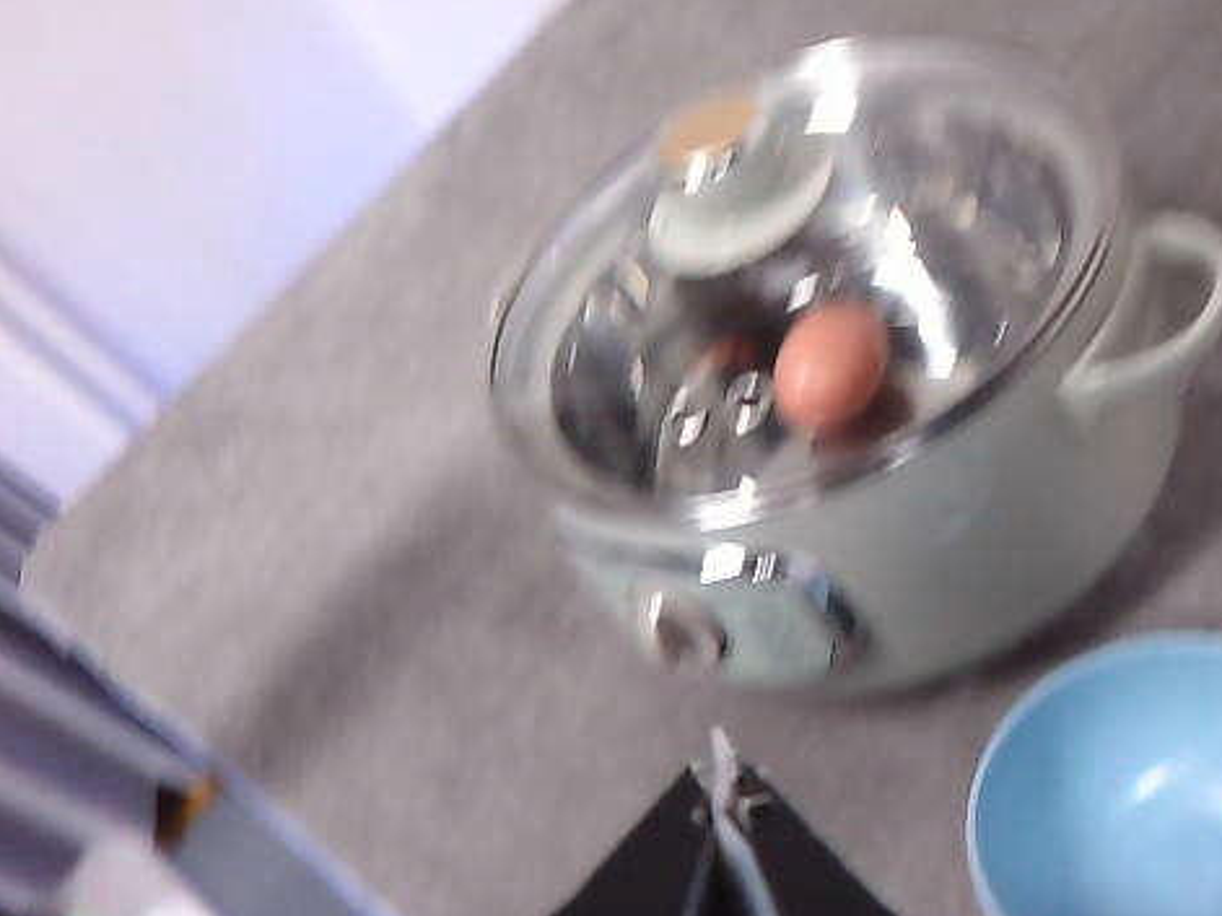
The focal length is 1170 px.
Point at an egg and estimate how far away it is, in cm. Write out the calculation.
Position in the image: (834, 361)
Opposite edges: (823, 440), (837, 301)
Size in pixels = √((837 − 823)² + (440 − 301)²) = 140 px
Actual size ≈ 5.6 cm
Distance from the camera = focal length × actual size / size in pixels = 1170 × 5.6 / 140 = 46.8 cm
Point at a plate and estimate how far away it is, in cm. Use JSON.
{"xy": [1197, 831], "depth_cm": 37.1}
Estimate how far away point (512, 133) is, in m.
0.89
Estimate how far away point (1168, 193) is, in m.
0.56
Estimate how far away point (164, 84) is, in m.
1.31
